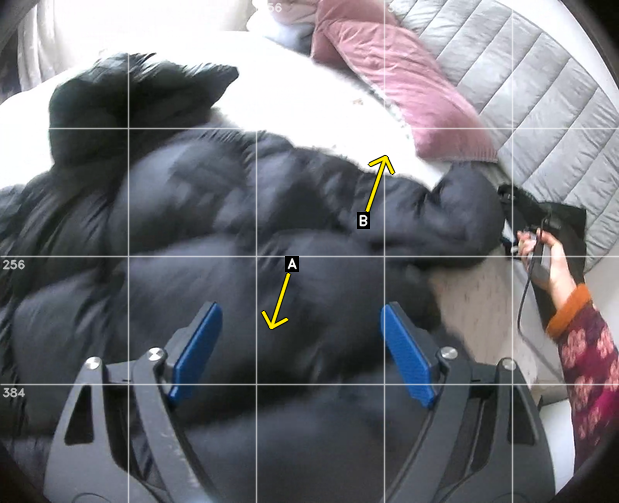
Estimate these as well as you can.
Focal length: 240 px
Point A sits 15.0 centimeters from the camera.
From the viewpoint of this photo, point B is 50.0 centimeters away.
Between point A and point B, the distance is 48.7 centimeters.
